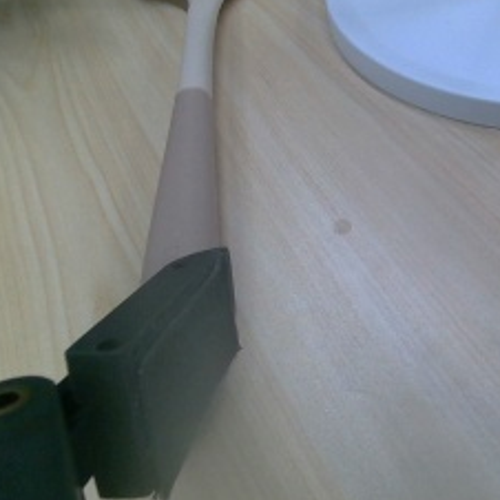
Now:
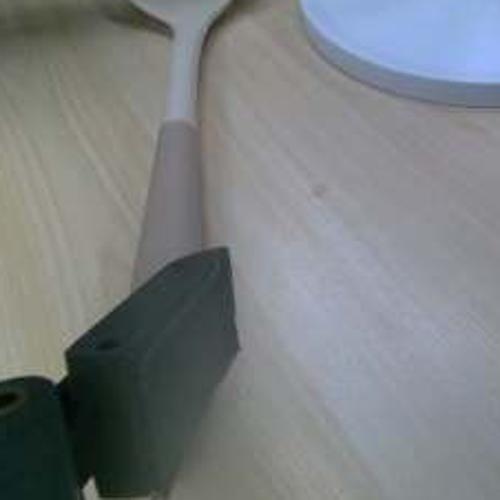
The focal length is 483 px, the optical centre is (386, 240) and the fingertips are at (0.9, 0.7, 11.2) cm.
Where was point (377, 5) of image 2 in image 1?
[412, 9]
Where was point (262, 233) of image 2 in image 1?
[275, 275]
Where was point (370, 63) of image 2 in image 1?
[405, 77]
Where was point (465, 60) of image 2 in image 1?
out of view
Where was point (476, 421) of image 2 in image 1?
out of view
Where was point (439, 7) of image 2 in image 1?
[481, 13]
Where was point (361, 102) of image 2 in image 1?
[392, 122]
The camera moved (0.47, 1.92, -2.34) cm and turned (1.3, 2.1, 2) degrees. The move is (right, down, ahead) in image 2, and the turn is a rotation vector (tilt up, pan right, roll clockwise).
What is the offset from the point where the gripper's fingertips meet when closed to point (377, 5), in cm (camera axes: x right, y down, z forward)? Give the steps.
In image 1: (412, 9)
Lens distortion: small
With the camera's turn undone = (412, 9) rotated by (-1.3, -2.1, -2) degrees = (386, 22)
Shift in y = 22 - 5 = 17 px
Pixels from centre = 22 - 240 = -218 px
Depth = (focal length · move down - pixels from centre · move ahead) / shift = (483 · 1.92 - (-218) · (-2.34)) / 17 = (927.36 - 510.12) / 17 = 417.24 / 17 = 24.5 cm
Right of the camera = (x - centre x) · depth / focal length = (377 - 386) · 24.5 / 483 = -0.5 cm
Down from the camera = (y - centre y) · depth / focal length = (5 - 240) · 24.5 / 483 = -11.9 cm
Offset = (right, down, depth) - fingertips = (-0.5, -11.9, 24.5) - (0.9, 0.7, 11.2) = (-1.4, -12.6, 13.3) cm
Between the fingers? no
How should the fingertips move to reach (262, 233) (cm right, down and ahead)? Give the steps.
In image 1: (275, 275)
Lens distortion: small
With the camera's turn undone = (275, 275) rotated by (-1.3, -2.1, -2) degrees = (257, 291)
Shift in y = 291 - 233 = 58 px
Pixels from centre = 291 - 240 = 51 px
Depth = (focal length · move down - pixels from centre · move ahead) / shift = (483 · 1.92 - 51 · (-2.34)) / 58 = (927.36 - (-119.34)) / 58 = 1046.7 / 58 = 18.0 cm
Right of the camera = (x - centre x) · depth / focal length = (262 - 386) · 18.0 / 483 = -4.6 cm
Down from the camera = (y - centre y) · depth / focal length = (233 - 240) · 18.0 / 483 = -0.3 cm
Offset = (right, down, depth) - fingertips = (-4.6, -0.3, 18.0) - (0.9, 0.7, 11.2) = (-5.5, -1.0, 6.8) cm
Between the fingers? no
